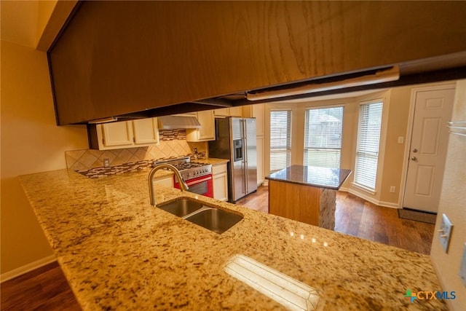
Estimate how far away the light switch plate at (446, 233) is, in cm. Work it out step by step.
Edges: (442, 213), (446, 253)
Physical size ≈ 12.9 cm
Size in pixels = sqrt((446 - 442)^2 + (253 - 213)^2) = 40 px
Focal length ≈ 190 px
Depth = focal length * physical size / size in pixels = 190 * 12.9 / 40 = 61.3 cm
